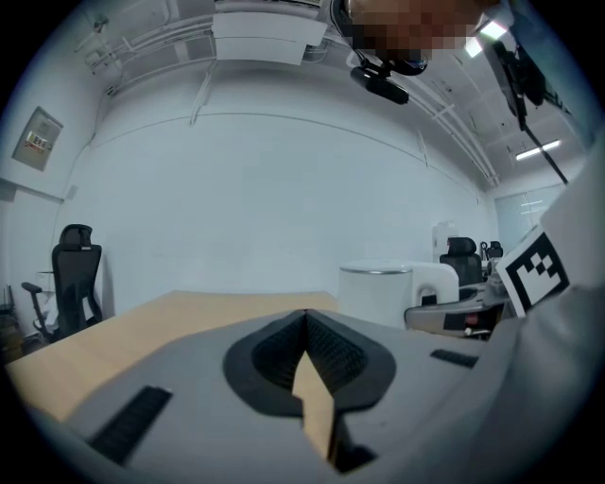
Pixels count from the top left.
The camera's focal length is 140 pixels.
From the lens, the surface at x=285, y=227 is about 89 cm away.
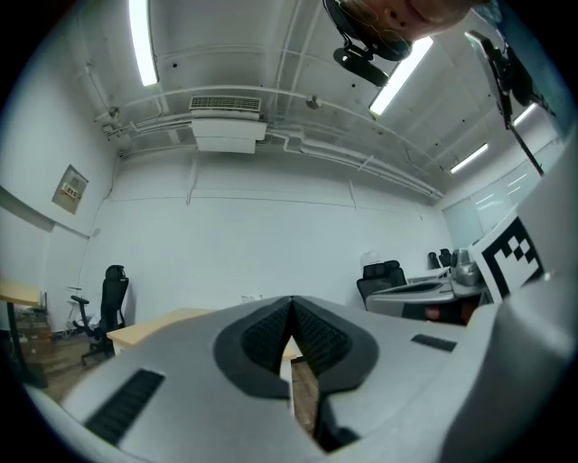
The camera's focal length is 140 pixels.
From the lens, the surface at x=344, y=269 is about 175 cm away.
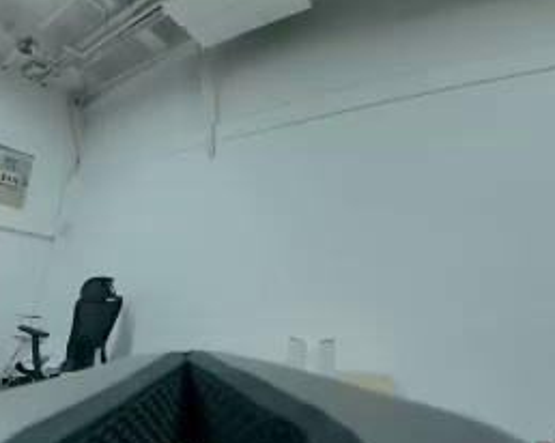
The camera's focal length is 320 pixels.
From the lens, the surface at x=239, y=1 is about 170 cm away.
